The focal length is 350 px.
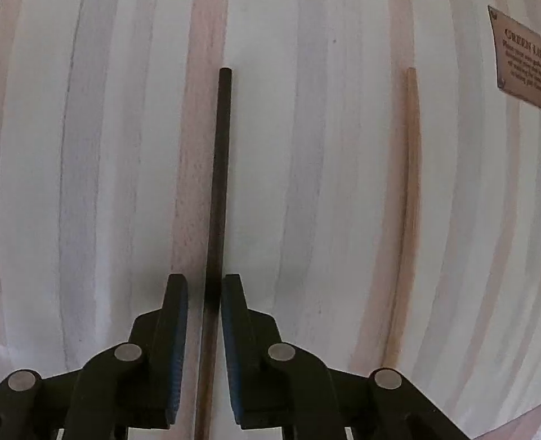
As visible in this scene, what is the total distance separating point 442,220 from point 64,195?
0.480 ft

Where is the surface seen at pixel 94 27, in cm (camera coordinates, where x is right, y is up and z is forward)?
(-5.6, 6.4, 9.1)

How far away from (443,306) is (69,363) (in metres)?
0.163

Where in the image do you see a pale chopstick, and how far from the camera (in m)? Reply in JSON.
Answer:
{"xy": [411, 180], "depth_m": 0.129}

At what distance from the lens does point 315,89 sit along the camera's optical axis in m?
0.113

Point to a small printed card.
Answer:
[526, 61]

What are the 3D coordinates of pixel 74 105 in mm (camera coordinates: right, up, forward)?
(-63, 37, 95)

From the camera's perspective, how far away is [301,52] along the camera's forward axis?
0.110 metres

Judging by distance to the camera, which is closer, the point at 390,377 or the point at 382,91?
the point at 390,377

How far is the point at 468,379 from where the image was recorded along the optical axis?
0.165 m

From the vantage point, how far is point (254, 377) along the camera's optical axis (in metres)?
0.074

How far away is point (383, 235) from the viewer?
5.16 inches

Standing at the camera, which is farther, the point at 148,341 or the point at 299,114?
the point at 299,114

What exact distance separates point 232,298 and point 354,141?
2.68 inches

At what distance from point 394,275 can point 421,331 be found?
35 millimetres

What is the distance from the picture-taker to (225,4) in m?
0.100

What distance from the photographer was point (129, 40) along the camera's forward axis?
0.096m

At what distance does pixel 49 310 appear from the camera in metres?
0.107

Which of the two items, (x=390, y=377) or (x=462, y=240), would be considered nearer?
(x=390, y=377)
